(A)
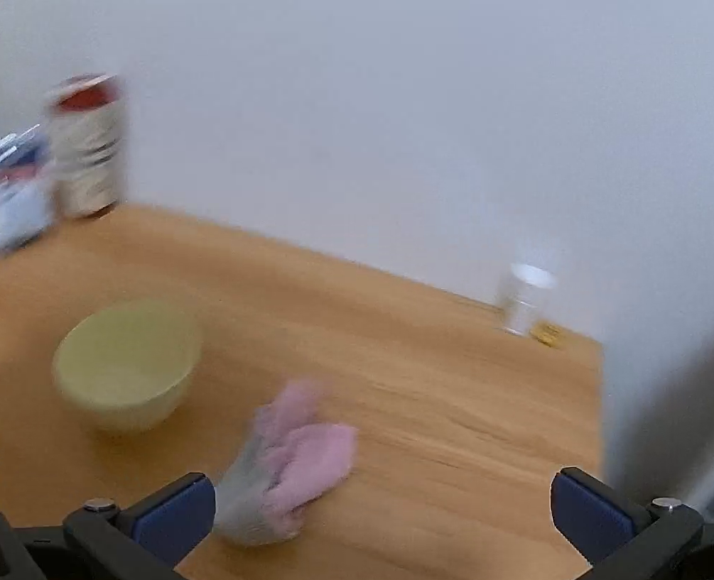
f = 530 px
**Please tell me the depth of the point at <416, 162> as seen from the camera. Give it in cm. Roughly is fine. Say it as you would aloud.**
Fifty-one centimetres

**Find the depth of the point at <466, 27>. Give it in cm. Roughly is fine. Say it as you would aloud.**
Forty-two centimetres

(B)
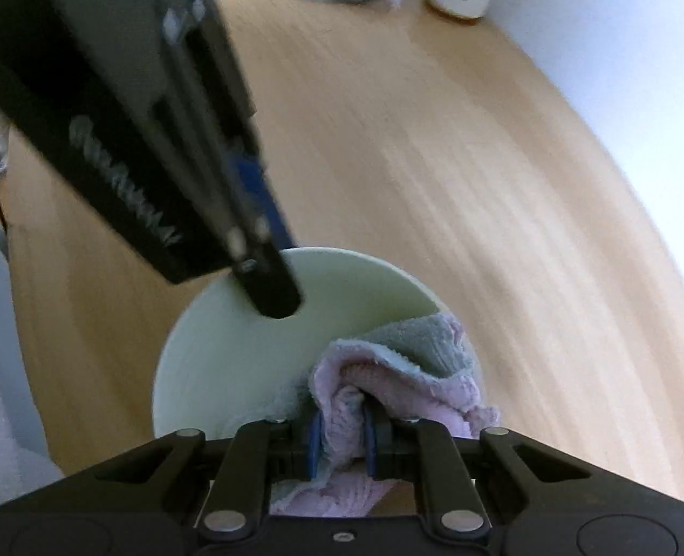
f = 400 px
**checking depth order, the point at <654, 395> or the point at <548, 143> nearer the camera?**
The point at <654, 395>

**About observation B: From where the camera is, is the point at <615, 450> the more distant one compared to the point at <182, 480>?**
Yep

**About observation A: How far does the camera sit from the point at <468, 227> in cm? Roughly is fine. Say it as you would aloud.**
Fifty-two centimetres

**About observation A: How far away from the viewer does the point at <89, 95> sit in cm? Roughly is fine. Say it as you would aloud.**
Fifty-six centimetres

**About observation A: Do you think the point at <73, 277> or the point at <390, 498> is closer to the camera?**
The point at <390, 498>

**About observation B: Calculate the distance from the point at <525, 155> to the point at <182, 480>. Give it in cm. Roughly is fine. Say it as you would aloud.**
Twenty-seven centimetres

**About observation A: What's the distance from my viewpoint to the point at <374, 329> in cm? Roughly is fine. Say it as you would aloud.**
Fifty-three centimetres

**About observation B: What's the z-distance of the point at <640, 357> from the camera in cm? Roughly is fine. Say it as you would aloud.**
Twenty centimetres

